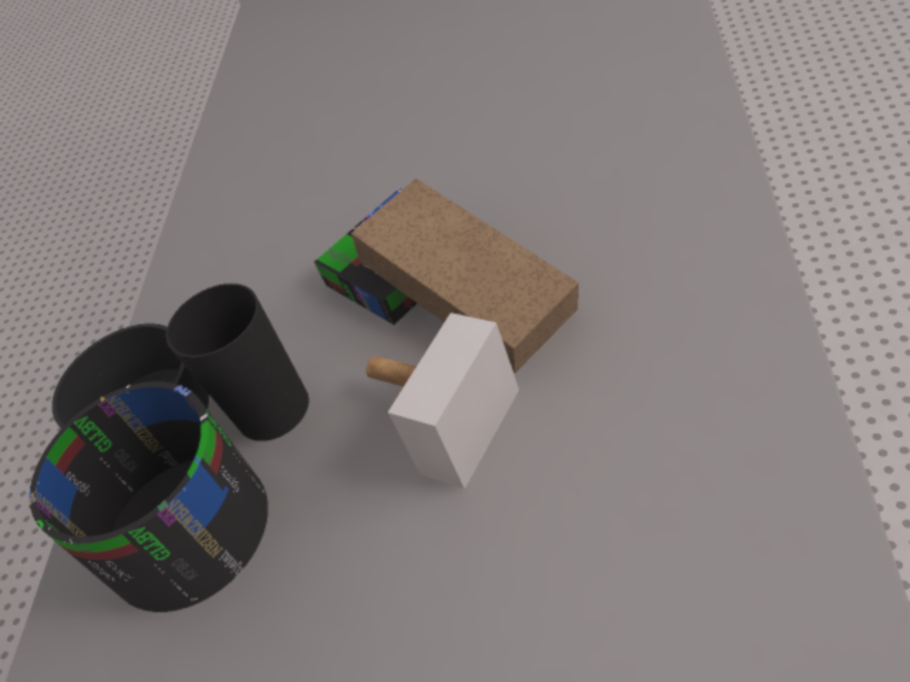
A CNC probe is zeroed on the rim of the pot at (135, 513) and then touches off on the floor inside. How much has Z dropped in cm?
8.1
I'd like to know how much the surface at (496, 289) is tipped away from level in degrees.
14
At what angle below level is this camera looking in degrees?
46
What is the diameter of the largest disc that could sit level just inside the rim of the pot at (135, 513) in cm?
10.6
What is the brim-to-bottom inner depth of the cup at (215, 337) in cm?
9.2
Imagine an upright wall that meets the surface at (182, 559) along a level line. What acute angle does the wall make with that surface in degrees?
0
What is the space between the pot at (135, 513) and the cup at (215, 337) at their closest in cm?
1.5
